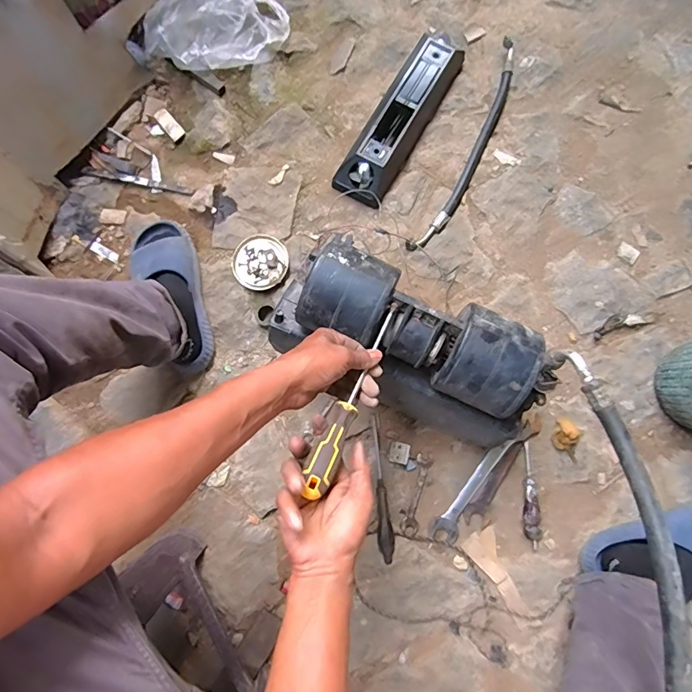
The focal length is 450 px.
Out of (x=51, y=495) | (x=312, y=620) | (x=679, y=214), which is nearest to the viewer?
(x=51, y=495)

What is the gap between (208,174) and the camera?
2.960 ft

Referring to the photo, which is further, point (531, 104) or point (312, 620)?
point (531, 104)

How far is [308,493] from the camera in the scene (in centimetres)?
45.1

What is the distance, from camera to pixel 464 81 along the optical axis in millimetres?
950

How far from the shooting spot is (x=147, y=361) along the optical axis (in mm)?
672

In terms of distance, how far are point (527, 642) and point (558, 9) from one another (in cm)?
126.7

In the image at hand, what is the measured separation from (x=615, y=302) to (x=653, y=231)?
191 mm

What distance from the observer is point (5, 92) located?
0.739 metres

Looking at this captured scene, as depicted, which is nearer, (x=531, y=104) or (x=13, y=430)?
(x=13, y=430)

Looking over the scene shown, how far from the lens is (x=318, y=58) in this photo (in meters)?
0.961

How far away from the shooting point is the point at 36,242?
802 millimetres

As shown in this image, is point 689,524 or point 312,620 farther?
point 689,524

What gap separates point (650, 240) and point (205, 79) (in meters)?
0.955

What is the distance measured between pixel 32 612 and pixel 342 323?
0.398 meters

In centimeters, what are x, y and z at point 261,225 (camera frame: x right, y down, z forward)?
(-16.4, -23.2, 86.9)

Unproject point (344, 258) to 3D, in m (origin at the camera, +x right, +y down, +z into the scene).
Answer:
(-0.002, -0.112, 0.576)

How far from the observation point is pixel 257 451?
793 millimetres

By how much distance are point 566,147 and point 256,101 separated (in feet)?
2.111

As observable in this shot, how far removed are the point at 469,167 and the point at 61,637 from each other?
928 millimetres

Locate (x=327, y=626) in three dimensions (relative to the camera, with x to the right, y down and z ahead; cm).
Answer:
(-1.6, 25.1, 40.4)

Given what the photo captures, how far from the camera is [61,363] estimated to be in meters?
0.470

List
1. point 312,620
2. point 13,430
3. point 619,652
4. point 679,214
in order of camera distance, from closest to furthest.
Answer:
point 13,430 → point 312,620 → point 619,652 → point 679,214
